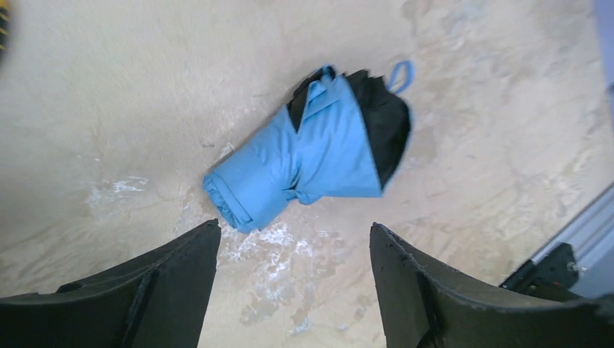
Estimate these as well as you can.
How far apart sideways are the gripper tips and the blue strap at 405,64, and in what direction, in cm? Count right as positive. 10.8
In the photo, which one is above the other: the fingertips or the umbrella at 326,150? the umbrella at 326,150
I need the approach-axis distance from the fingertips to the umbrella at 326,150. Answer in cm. 8.9
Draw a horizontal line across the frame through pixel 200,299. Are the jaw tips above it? yep
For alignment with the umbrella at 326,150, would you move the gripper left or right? right
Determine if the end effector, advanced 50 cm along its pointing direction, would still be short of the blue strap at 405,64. nope
